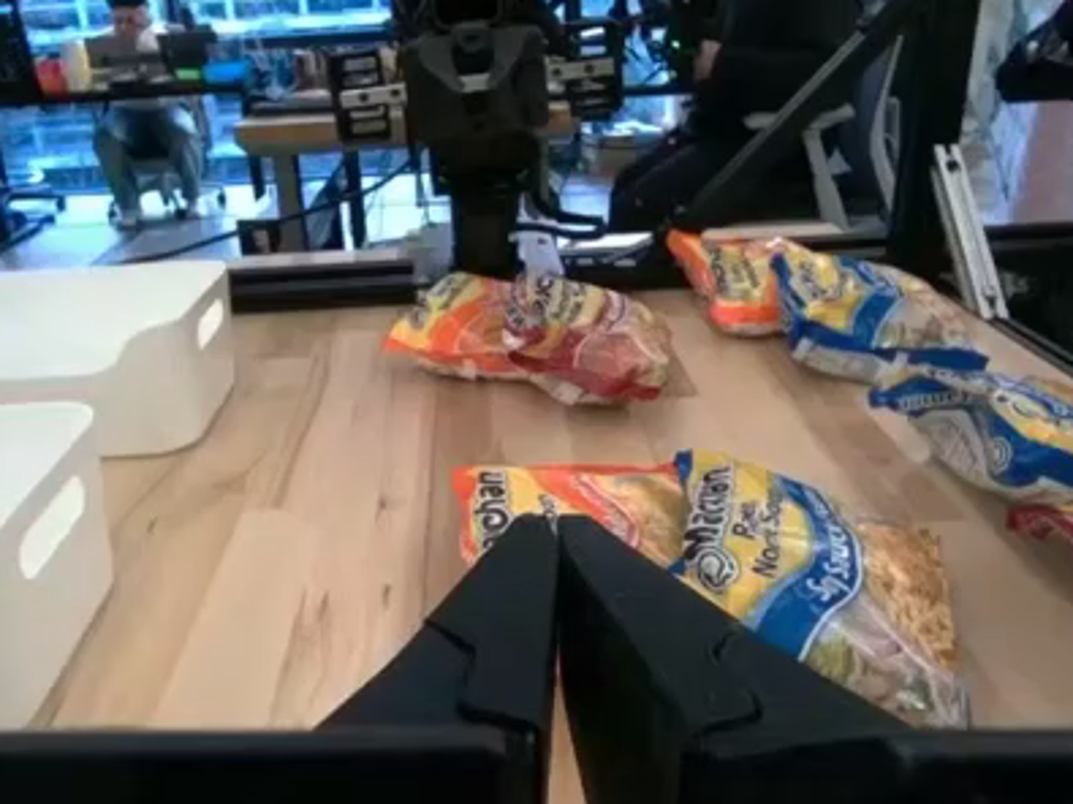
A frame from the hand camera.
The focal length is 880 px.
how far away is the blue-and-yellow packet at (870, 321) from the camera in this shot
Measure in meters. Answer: 0.569 m
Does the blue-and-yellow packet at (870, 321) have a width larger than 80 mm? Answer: yes
